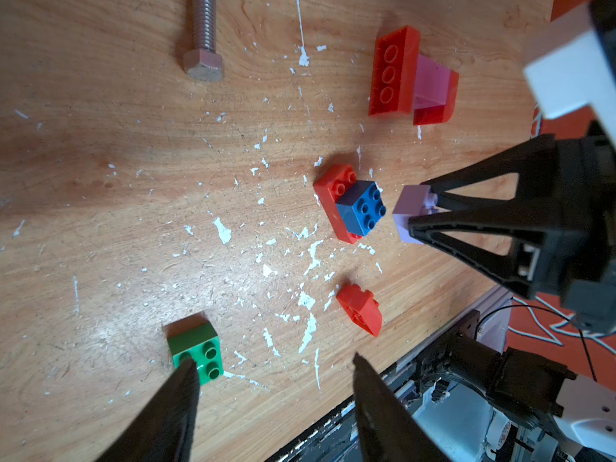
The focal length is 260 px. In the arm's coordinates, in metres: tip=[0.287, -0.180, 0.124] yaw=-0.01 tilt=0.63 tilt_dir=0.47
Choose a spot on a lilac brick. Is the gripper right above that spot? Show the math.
Lilac brick: pixel (410, 212)
Spot straight below the gripper: (188, 275)
Offset right in the picture ≈ 0.155 m
Offset up in the picture ≈ 0.038 m
Picture right, in the arm's axes = (cos(yaw), sin(yaw)) = (cos(-0.01), sin(-0.01)) = (1.000, -0.010)
Picture up, in the arm's axes = (-sin(yaw), cos(yaw)) = (0.010, 1.000)
Move = offset right × picture right + offset up × picture up = 0.155 × (1.000, -0.010) + 0.038 × (0.010, 1.000) = (0.155, 0.036) m
Target = tip + move = (0.287, -0.180) + (0.155, 0.036) = (0.442, -0.144) m
Distance to move = √(0.155² + 0.036²) = 0.159 m
Lined up (within 0.02 m)? 0.159 ≥ 0.02, so no
